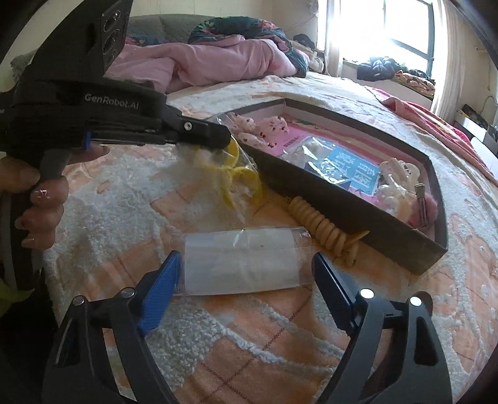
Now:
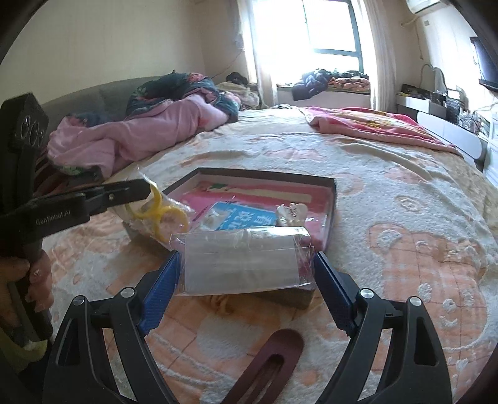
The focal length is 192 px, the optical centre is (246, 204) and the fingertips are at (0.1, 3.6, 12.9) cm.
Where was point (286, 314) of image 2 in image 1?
[404, 278]
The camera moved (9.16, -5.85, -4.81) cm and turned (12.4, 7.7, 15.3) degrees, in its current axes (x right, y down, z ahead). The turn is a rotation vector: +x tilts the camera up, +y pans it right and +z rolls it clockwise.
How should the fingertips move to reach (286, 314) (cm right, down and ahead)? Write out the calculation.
Match in image 1: (404, 278)
Lens distortion: too large to triangulate
Depth by eye ≈ 16.2 cm
Right of the camera ≈ 3.8 cm
Down from the camera ≈ 10.8 cm
Offset = (right, down, depth) − fingertips = (3.8, 10.8, 16.2) − (0.1, 3.6, 12.9) = (3.7, 7.2, 3.3) cm
Between the fingers? no
